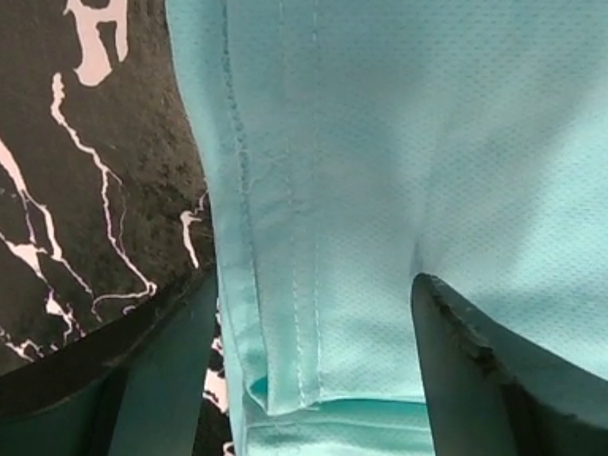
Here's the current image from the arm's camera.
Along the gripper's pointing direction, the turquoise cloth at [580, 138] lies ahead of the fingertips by 7 millimeters.
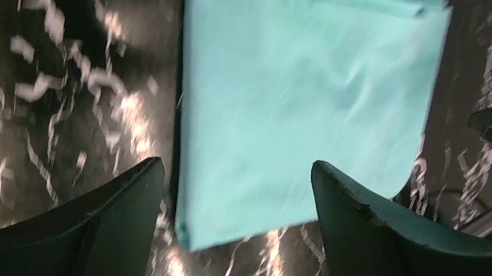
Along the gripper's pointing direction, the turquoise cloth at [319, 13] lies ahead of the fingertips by 131 millimeters.
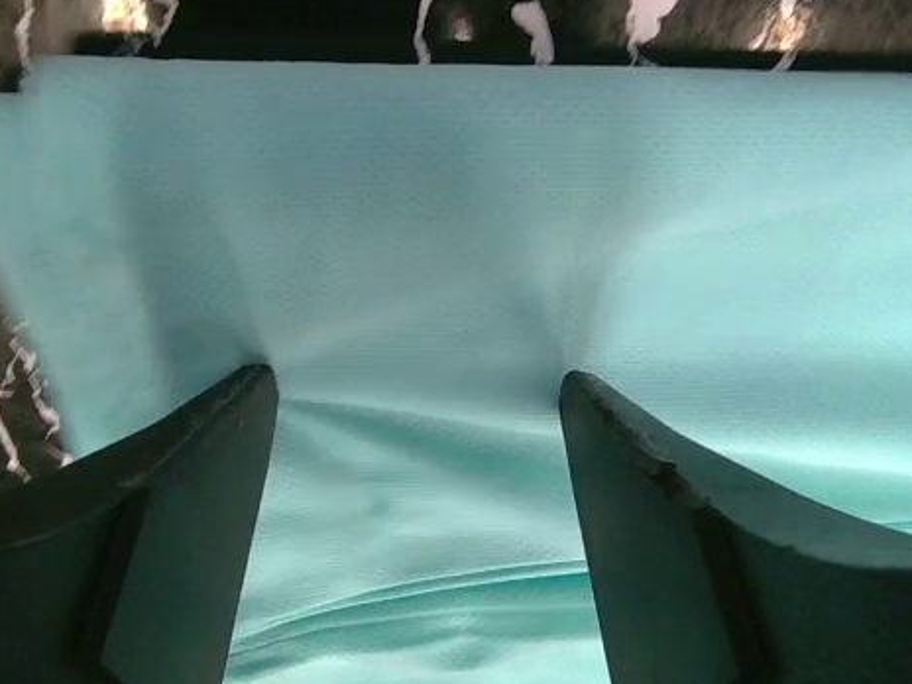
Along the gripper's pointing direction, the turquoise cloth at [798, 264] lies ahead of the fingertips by 15 millimeters.
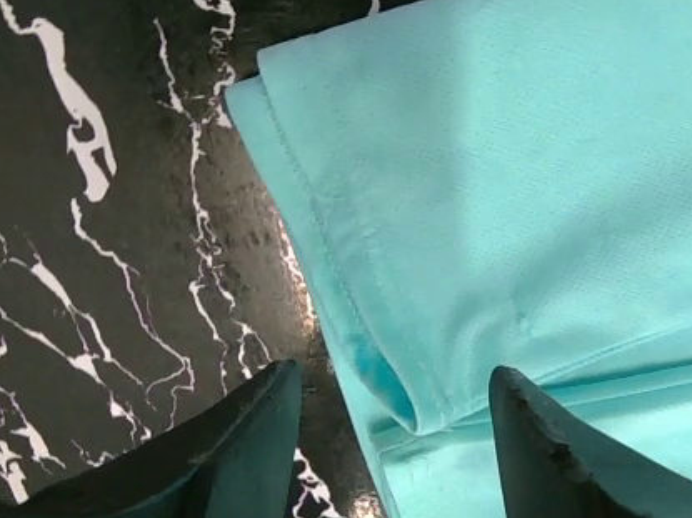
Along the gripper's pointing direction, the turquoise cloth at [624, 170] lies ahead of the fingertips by 70 millimeters.
